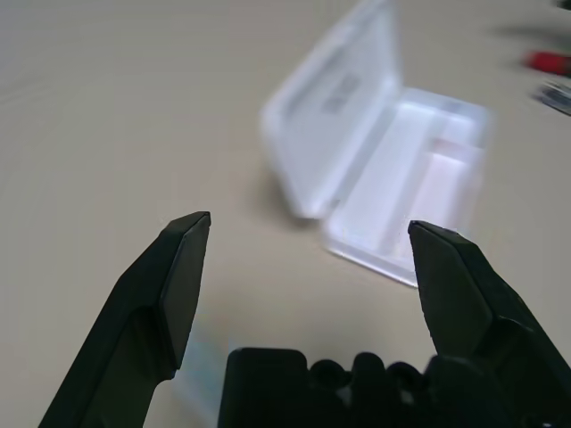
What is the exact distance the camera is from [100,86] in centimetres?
36.7

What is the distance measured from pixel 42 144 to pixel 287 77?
9.41 inches

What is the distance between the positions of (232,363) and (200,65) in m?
0.38

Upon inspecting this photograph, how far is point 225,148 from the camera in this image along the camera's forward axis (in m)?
0.30

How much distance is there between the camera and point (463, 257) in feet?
0.30

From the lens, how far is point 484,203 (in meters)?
0.25

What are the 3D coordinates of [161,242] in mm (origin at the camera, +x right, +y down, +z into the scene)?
(-33, 7, 95)

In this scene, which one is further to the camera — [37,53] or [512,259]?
[37,53]

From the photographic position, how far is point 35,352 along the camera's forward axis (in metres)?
0.20

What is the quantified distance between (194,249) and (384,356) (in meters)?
0.14

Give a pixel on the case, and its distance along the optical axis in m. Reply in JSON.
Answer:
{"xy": [375, 169], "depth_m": 0.276}

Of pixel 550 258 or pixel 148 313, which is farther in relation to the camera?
pixel 550 258

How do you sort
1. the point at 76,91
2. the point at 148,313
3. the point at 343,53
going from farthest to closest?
1. the point at 76,91
2. the point at 343,53
3. the point at 148,313

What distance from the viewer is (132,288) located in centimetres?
8.0

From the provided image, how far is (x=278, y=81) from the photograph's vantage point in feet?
1.18

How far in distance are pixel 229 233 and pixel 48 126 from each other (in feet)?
0.73

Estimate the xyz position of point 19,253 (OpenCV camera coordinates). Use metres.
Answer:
(-0.182, 0.026, 0.240)

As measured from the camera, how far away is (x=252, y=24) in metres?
0.44
